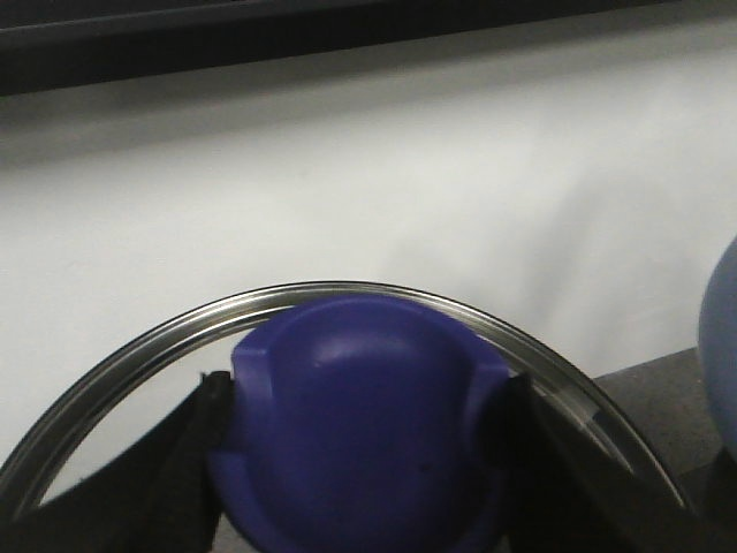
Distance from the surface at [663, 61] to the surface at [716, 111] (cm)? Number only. 6.5
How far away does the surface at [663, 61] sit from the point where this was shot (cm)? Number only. 37.0
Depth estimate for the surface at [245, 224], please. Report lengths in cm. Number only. 32.3
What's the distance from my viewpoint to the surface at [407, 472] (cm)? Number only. 10.4
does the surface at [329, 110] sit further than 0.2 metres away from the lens yep
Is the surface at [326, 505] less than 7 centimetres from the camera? nope
